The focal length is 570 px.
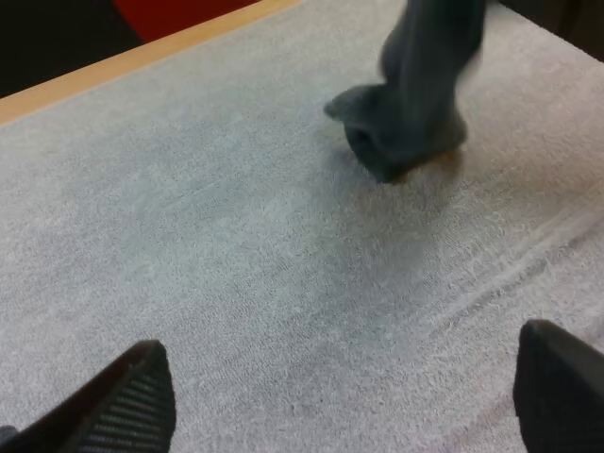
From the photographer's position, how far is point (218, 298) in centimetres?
44.7

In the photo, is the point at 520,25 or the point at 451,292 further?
the point at 520,25

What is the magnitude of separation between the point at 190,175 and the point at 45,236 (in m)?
0.131

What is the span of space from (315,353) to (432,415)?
0.092 m

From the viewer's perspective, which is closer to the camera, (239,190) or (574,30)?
(239,190)

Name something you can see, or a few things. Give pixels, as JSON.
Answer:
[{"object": "dark grey-green towel", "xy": [410, 103]}]

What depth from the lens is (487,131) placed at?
22.74 inches

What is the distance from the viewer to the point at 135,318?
1.426ft

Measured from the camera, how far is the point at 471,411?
0.398m

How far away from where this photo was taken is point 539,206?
0.518 meters

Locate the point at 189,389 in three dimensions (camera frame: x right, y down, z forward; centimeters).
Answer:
(-8.8, 10.7, 40.2)

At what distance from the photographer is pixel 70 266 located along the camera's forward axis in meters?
0.461

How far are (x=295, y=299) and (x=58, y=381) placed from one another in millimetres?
178

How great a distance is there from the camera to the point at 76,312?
0.436m

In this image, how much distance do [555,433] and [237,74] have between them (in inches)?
22.90

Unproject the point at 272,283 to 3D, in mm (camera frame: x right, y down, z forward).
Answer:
(-34, 38, 458)

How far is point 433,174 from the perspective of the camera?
0.539 m

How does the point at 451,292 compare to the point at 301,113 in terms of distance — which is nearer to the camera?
the point at 451,292
